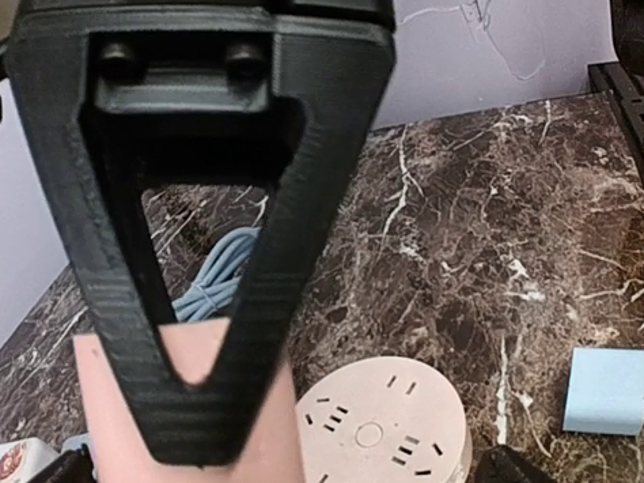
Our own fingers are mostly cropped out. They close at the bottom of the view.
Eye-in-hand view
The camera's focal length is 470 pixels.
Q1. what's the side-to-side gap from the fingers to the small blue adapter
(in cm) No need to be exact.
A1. Looks like 15 cm to the right.

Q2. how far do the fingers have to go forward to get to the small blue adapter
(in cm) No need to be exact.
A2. Roughly 7 cm.

